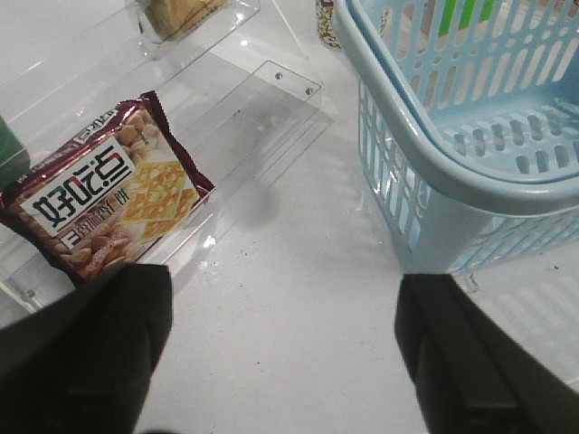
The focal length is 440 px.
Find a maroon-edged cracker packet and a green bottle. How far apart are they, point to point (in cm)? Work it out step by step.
Maroon-edged cracker packet: pixel (121, 184), depth ≈ 35.4 cm
Green bottle: pixel (14, 158), depth ≈ 32.5 cm
Gap across the image ≈ 6.9 cm
Depth gap = 35.4 - 32.5 = 2.9 cm
Distance = sqrt(gap across the image^2 + depth gap^2) = sqrt(6.9^2 + 2.9^2) = 7.5 cm
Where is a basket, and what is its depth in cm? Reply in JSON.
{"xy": [469, 103], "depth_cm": 47.5}
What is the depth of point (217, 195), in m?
0.454
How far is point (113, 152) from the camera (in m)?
0.341
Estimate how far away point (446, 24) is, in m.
0.388
